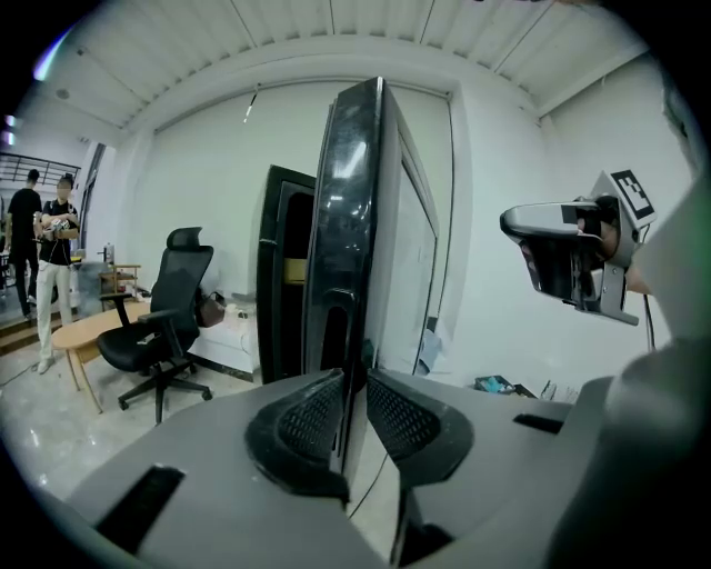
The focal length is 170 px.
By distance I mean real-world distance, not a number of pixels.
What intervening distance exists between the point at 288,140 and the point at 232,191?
1.929 feet

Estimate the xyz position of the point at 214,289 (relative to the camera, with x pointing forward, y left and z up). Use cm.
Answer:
(114.8, 115.4, -3.6)

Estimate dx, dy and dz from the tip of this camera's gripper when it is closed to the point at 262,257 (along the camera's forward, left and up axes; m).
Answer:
(0.091, 0.128, 0.090)

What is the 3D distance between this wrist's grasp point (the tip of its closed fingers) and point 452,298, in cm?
112.0

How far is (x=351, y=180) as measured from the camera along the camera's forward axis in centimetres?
9.7

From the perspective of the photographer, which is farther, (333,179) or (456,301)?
(456,301)

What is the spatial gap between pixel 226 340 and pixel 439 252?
1.645 metres

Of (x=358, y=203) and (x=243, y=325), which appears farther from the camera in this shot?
(x=243, y=325)

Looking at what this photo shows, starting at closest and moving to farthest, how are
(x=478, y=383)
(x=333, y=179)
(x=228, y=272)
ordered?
(x=333, y=179) → (x=478, y=383) → (x=228, y=272)

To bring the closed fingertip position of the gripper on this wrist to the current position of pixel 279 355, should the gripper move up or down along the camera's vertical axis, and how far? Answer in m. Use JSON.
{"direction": "down", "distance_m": 0.055}

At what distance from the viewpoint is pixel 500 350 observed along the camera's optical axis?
93.7cm

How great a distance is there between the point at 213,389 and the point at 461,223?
2088 mm

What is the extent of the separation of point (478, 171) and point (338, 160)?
4.188ft

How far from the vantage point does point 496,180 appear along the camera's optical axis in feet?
2.711

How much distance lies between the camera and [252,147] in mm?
995

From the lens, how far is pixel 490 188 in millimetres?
835

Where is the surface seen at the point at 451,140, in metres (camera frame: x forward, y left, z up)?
(0.975, -0.770, 1.154)

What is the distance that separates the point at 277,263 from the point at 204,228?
1510mm

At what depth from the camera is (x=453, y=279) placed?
1.030 meters

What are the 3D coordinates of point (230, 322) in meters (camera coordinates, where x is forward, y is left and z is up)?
(1.010, 0.877, -0.267)

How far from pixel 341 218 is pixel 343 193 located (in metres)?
0.016

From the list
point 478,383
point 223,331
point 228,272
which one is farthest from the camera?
point 228,272

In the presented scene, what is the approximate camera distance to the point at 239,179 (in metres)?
1.036

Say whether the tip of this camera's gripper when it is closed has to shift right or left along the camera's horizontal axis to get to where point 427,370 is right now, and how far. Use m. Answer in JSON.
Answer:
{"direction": "right", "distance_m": 0.430}

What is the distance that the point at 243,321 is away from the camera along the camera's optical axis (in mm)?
1031

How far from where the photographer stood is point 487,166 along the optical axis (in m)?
0.815

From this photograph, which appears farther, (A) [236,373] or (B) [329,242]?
(A) [236,373]
